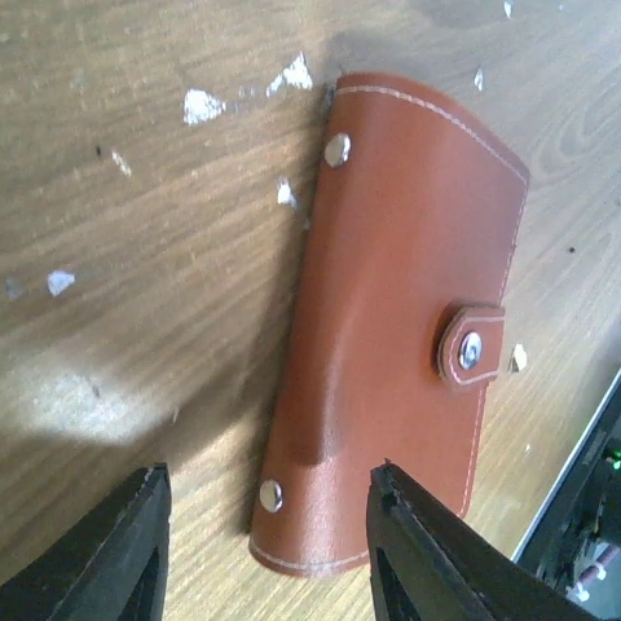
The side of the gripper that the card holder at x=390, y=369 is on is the right.
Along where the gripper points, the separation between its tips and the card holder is 2.0 cm.
